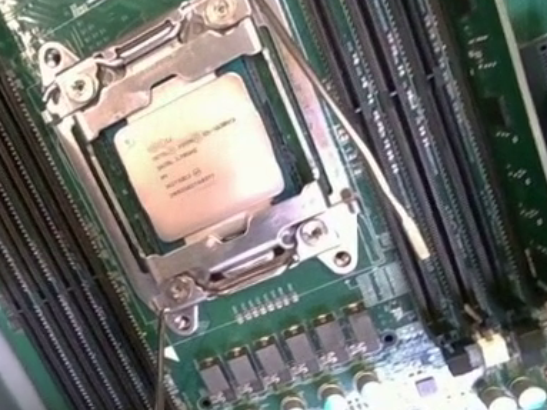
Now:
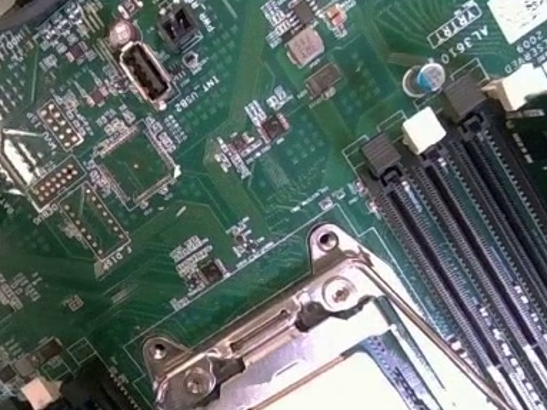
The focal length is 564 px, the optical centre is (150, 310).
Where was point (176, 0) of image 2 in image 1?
out of view
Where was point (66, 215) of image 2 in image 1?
out of view
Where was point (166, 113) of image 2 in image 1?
out of view
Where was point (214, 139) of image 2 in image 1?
out of view
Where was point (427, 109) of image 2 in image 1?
out of view
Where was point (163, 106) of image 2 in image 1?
out of view
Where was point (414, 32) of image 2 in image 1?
out of view
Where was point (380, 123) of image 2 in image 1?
out of view
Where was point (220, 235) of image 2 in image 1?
out of view
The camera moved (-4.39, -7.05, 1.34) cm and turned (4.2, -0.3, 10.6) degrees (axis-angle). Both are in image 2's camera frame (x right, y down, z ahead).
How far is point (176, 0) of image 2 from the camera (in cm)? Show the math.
Same point in image 1: out of view, so can't triangulate
Depth by eye ≈ 13.8 cm
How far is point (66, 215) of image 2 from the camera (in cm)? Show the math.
Same point in image 1: out of view, so can't triangulate
Depth by eye ≈ 15.7 cm
